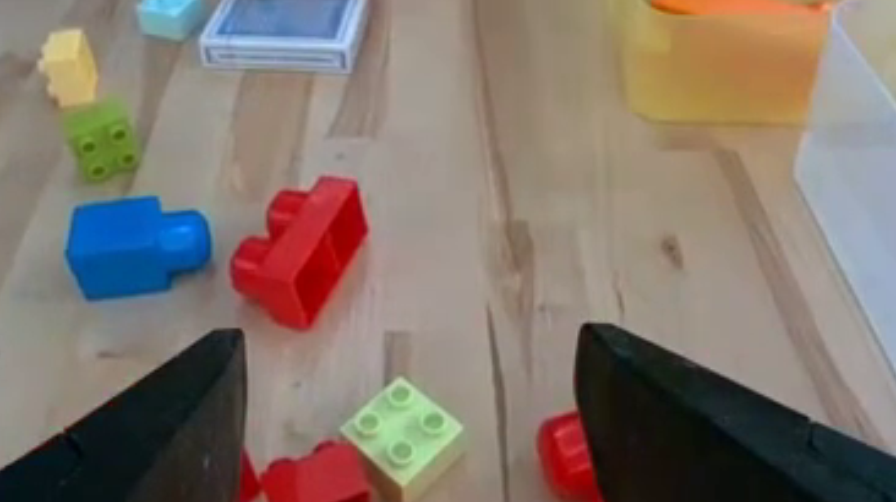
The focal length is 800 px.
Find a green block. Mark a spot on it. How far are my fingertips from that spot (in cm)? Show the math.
Where the fingertips would meet: at (429, 372), depth ≈ 10.9 cm
Green block: at (402, 432), depth ≈ 27.9 cm
Forward = object depth - fingertip depth = 27.9 - 10.9 = 17.0 cm
Right of the fingertips ≈ 0.7 cm
Down from the fingertips ≈ 5.0 cm
Total distance = √(forward² + right² + down²) = √(17.0² + 0.7² + 5.0²) = 17.7 cm
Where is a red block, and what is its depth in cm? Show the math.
Position in the image: (290, 265)
Edge pixels: (261, 305), (346, 179)
Apparent size = √((346 - 261)² + (305 - 179)²) = 152 px
Real size ≈ 6.7 cm
Distance from the camera = focal length · real size / apparent size = 800 · 6.7 / 152 = 35.3 cm
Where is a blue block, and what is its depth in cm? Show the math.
Position in the image: (138, 243)
Edge pixels: (66, 255), (209, 237)
Apparent size = √((209 - 66)² + (255 - 237)²) = 144 px
Real size ≈ 6.1 cm
Distance from the camera = focal length · real size / apparent size = 800 · 6.1 / 144 = 33.9 cm
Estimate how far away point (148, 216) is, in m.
0.349
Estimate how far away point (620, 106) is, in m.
0.430
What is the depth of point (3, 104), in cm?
47.3
